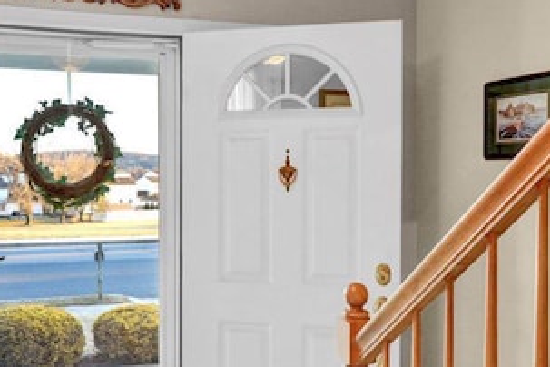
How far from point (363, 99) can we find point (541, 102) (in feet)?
2.18

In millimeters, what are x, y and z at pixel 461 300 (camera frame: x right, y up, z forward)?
(826, -527, 2913)

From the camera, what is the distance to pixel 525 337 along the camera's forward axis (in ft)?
8.36

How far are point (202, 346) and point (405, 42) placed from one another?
1763 millimetres

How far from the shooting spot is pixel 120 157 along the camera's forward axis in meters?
2.85

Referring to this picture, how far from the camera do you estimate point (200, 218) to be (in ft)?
9.02

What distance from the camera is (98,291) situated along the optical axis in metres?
2.85

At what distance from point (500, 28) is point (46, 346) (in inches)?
93.6

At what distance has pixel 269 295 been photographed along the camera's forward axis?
8.97 feet

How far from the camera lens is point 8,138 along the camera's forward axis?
268cm

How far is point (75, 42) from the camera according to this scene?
2.78 metres

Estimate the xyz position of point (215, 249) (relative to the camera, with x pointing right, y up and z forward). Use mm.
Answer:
(-268, -292, 2755)

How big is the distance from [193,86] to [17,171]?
0.86 metres

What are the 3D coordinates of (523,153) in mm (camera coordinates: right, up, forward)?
(358, 42, 967)

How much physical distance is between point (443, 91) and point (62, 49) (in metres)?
1.75

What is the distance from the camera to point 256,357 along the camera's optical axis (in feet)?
8.97

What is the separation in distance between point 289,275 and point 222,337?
405 millimetres

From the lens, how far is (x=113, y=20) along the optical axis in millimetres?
2693
